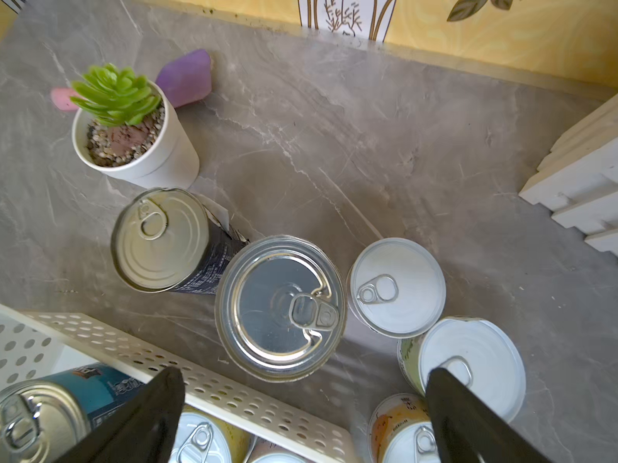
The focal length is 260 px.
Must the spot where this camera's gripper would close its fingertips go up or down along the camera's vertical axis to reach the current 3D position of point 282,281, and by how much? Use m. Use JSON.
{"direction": "up", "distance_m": 0.019}

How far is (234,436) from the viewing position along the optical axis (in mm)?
203

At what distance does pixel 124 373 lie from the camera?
0.20m

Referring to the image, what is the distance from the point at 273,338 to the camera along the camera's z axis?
0.17m

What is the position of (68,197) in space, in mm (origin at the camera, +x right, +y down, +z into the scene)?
(-305, -40, 318)

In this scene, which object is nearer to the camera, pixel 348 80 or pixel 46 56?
pixel 348 80

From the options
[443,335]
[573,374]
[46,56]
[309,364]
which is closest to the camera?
[309,364]

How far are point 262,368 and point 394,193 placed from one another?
224 millimetres

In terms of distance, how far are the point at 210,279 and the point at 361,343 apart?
159 millimetres

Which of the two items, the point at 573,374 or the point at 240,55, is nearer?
the point at 573,374

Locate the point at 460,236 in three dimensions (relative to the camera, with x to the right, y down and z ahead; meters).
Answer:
(0.163, 0.005, 0.288)

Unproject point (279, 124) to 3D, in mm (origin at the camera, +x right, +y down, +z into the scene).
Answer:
(-38, -127, 331)

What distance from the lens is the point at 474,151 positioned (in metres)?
0.31

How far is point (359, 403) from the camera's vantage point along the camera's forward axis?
9.90 inches

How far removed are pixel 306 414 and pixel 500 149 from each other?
0.34 m

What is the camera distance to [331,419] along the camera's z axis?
24.8 cm

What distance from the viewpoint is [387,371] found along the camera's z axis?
0.846ft

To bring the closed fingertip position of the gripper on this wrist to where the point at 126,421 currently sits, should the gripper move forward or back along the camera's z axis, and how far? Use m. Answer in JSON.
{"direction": "back", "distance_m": 0.026}

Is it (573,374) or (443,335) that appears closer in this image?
(443,335)

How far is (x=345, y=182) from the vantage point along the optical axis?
308 mm

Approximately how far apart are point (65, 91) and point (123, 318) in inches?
10.92

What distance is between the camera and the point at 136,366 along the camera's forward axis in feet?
0.64

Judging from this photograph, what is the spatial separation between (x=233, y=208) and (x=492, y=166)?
0.991ft

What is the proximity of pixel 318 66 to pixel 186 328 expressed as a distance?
344mm

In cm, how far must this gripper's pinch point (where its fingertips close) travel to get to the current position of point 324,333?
7.3

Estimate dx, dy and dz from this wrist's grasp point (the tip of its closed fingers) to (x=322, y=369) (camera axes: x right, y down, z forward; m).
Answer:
(0.016, 0.077, 0.165)

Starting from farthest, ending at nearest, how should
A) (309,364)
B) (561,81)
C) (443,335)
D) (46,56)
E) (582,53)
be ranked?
(46,56) > (561,81) > (582,53) > (443,335) > (309,364)
